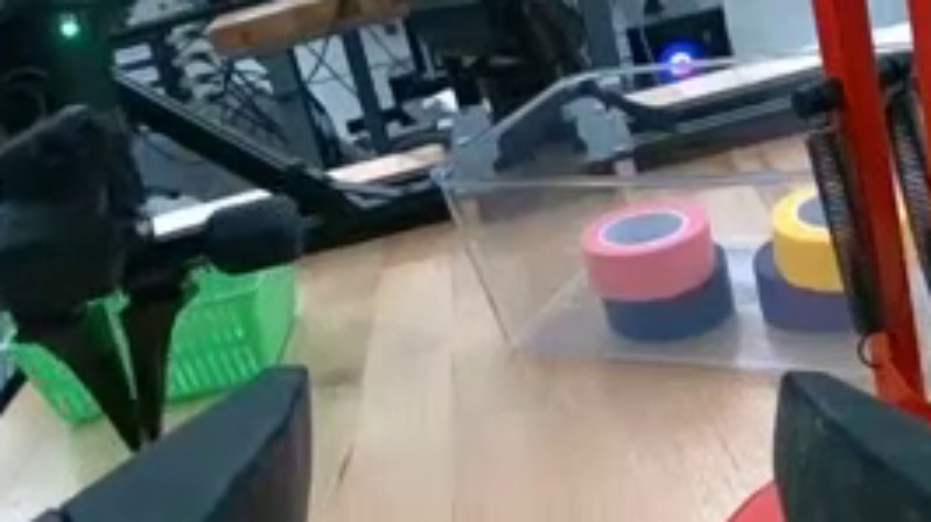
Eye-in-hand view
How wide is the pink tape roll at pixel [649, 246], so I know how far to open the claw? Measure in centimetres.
5.7 centimetres

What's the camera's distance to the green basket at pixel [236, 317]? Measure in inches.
23.5 inches

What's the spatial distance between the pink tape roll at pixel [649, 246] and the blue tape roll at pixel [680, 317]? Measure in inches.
1.6 inches

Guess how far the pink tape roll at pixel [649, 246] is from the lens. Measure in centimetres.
48.0 centimetres

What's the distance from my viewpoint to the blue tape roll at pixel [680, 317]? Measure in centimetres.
49.8 centimetres

